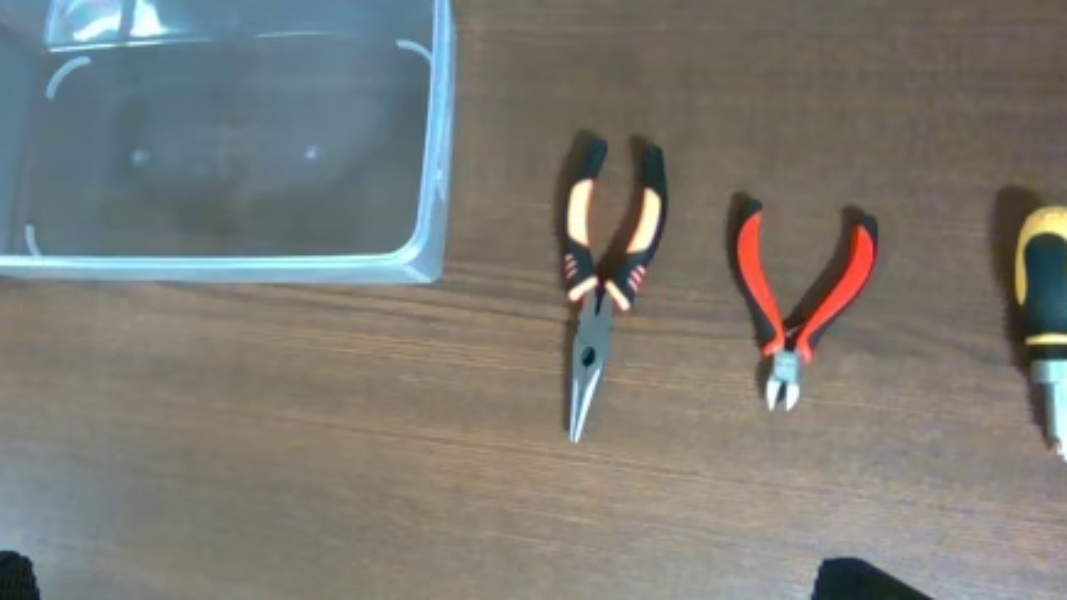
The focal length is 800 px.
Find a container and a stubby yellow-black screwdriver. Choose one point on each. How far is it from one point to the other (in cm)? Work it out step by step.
Container: at (165, 114), depth ≈ 52.4 cm
Stubby yellow-black screwdriver: at (1055, 266), depth ≈ 37.7 cm
Difference across the image ≈ 48.3 cm
Depth difference = 52.4 - 37.7 = 14.7 cm
Distance = √(difference across the image² + depth difference²) = √(48.3² + 14.7²) = 50.5 cm
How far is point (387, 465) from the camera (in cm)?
45.2
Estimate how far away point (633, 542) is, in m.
0.418
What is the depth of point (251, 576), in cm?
45.6
